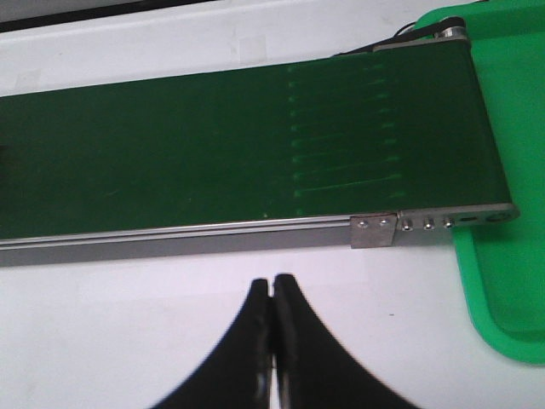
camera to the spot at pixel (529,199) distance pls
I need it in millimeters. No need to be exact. 355 millimetres
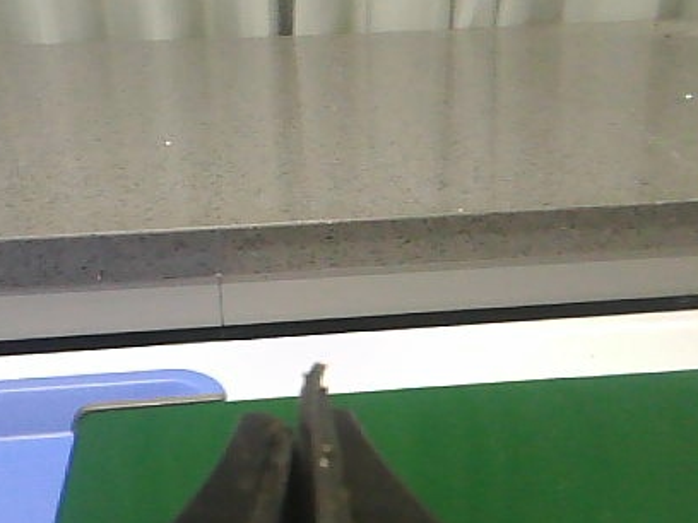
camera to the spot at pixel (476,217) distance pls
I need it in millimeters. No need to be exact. 608 millimetres
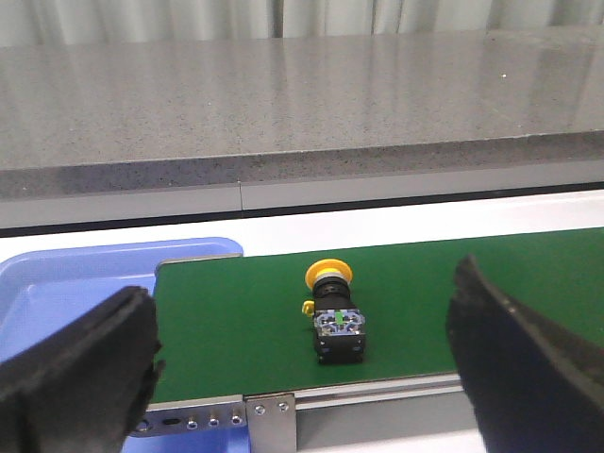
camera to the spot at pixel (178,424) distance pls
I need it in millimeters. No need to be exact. 311 millimetres
